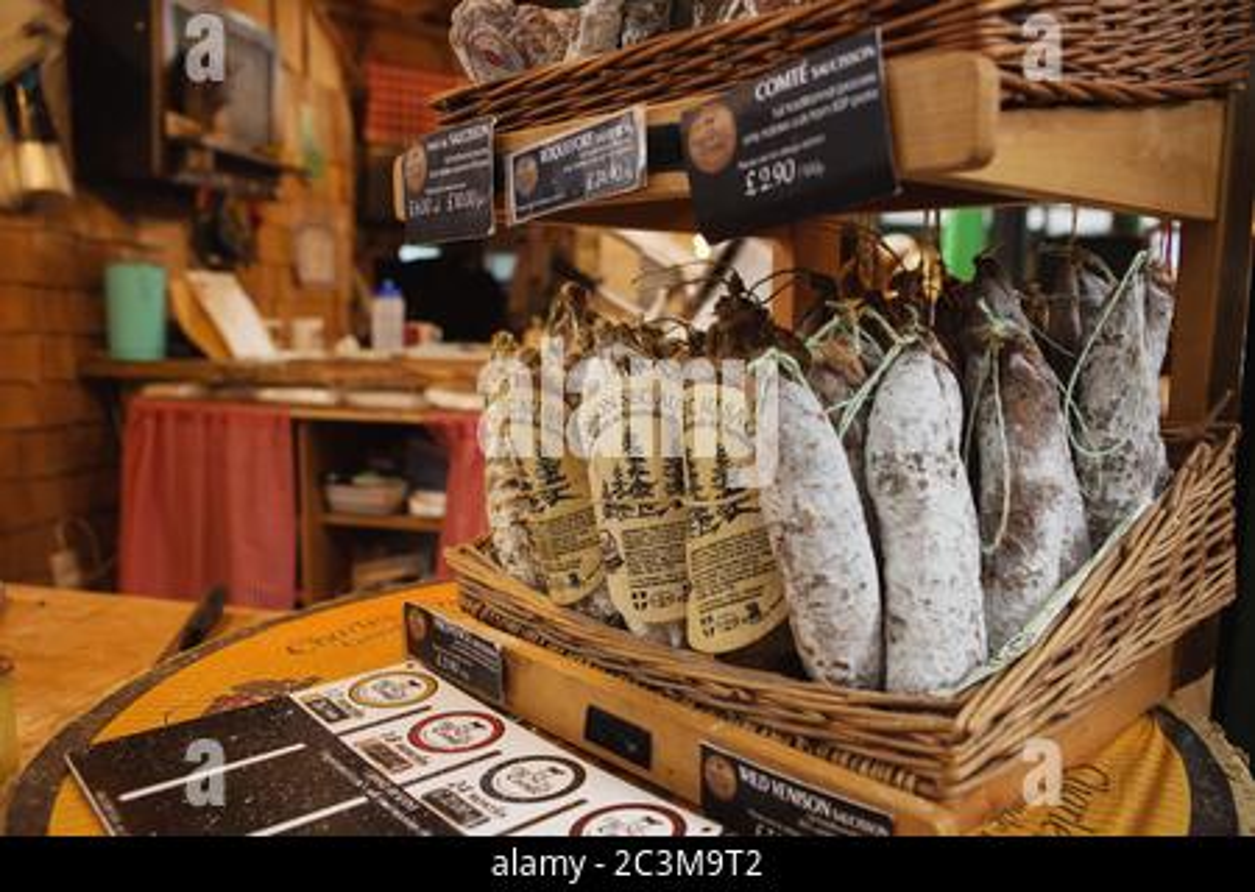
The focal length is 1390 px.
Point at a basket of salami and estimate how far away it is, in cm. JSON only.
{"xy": [863, 511], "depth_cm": 82.6}
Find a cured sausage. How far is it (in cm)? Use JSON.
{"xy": [924, 528], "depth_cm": 80.5}
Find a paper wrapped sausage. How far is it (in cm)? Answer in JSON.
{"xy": [732, 505], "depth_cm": 85.7}
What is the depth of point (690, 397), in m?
0.867
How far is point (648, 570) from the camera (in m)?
0.909
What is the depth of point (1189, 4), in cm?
87.9
